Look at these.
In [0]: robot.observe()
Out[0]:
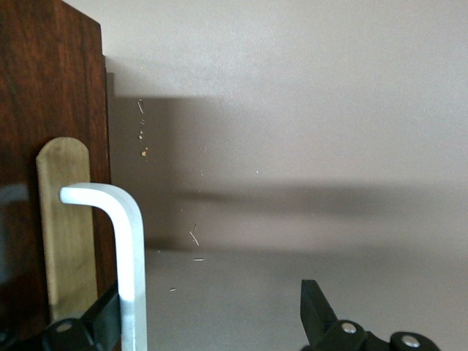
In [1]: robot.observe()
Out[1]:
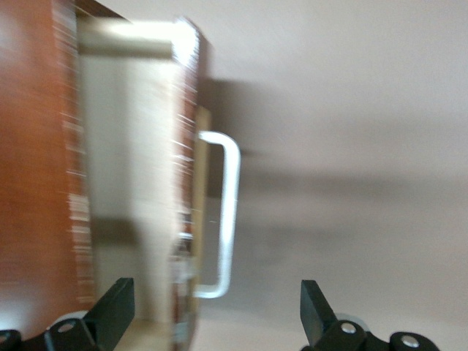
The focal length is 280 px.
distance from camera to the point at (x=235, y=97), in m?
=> Around 0.384 metres.
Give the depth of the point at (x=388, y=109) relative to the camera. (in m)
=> Around 0.362 metres.
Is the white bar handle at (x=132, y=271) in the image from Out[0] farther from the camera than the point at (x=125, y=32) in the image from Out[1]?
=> No.
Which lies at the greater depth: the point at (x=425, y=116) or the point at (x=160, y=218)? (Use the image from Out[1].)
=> The point at (x=425, y=116).
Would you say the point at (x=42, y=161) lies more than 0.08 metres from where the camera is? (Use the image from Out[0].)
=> Yes.
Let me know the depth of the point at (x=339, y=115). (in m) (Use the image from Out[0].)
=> Around 0.258 metres.
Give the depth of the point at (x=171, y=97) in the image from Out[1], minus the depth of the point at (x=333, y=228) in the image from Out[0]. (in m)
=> -0.043 metres.
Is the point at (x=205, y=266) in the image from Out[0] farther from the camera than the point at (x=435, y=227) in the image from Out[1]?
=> No.
